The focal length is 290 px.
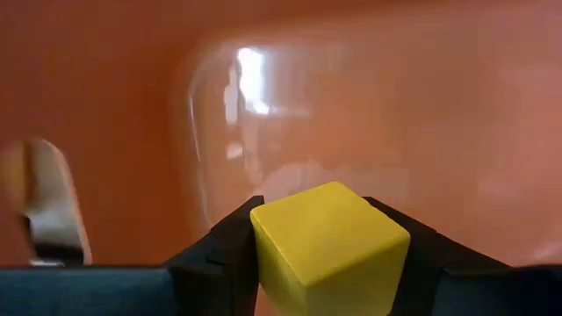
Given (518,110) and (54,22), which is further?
(518,110)

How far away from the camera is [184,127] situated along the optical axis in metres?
0.190

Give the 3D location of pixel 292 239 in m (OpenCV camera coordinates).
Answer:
(0.002, 0.019, 0.068)

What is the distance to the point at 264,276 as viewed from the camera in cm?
8.0

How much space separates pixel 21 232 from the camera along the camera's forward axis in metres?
0.214

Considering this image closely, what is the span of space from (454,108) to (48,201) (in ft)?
0.990

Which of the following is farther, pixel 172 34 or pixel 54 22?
pixel 172 34

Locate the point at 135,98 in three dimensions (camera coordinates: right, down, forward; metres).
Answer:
(-0.078, -0.033, 0.150)

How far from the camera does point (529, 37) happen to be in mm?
153

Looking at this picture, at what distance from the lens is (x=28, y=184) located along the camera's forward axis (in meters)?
0.209

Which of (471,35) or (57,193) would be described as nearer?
(471,35)

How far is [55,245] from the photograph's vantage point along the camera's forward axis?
23.5 cm

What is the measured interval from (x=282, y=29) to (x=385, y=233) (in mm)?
141

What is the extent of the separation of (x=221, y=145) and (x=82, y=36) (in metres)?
0.096

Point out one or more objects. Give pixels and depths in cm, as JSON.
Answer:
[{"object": "yellow block", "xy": [327, 248], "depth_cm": 6.5}]

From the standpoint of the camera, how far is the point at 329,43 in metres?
0.166

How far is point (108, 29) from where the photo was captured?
0.395 ft

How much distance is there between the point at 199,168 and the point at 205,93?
0.166 feet
